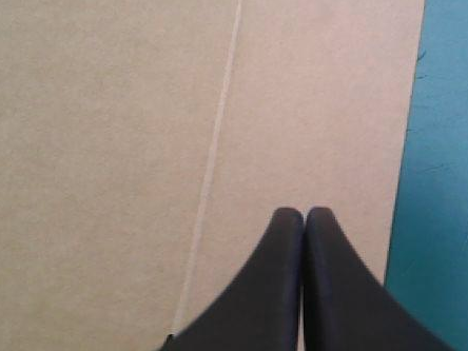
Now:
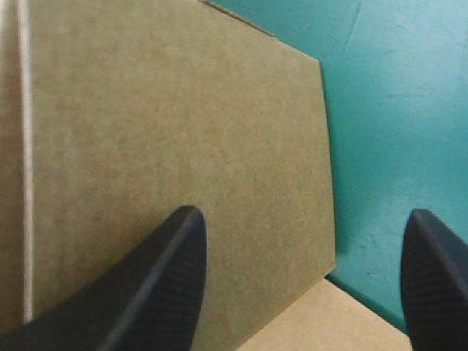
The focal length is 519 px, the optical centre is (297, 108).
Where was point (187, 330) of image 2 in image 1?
on the gripper
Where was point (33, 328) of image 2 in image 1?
on the gripper
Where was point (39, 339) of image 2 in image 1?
on the gripper
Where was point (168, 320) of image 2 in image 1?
on the gripper
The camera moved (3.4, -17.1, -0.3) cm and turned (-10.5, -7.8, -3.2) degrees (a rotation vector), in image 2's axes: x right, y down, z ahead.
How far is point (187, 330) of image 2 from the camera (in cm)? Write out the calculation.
Same point in image 1: it moves with the camera, so can't triangulate
Depth ≈ 10.7 cm
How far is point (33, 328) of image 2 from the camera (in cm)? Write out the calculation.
Same point in image 1: it moves with the camera, so can't triangulate
Depth ≈ 7.2 cm
